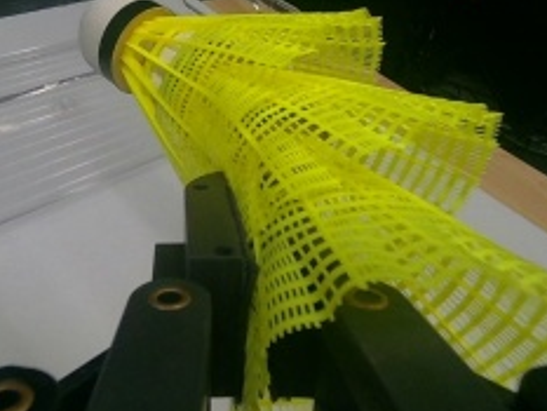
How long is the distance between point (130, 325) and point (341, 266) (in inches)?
1.20

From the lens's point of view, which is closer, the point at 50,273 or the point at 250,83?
the point at 250,83

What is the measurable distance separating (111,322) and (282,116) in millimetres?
165

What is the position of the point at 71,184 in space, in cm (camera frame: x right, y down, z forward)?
(-11.4, -1.2, 27.5)

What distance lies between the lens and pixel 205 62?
4.34 inches

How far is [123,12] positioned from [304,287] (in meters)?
0.088

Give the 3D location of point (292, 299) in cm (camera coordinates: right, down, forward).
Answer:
(0.2, 1.4, 7.7)

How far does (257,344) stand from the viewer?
0.078m

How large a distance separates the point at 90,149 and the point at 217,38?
20.9cm

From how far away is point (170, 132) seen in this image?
0.117 m

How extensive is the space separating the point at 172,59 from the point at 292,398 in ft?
0.253

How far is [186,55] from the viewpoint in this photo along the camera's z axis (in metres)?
0.113

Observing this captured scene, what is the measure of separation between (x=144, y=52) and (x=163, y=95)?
0.012 m

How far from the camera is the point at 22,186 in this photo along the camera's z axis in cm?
26.4

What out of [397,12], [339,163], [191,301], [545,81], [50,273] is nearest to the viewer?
[191,301]

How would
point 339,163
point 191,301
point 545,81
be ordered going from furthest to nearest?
1. point 545,81
2. point 339,163
3. point 191,301

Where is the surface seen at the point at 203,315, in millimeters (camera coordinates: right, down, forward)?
(-9, 14, 66)

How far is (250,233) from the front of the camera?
0.284 ft

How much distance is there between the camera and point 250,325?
0.080 metres

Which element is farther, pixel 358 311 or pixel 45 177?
pixel 45 177

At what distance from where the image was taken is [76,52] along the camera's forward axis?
0.371m

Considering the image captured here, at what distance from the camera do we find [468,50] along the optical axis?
184.5 centimetres

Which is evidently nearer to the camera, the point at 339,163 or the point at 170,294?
the point at 170,294
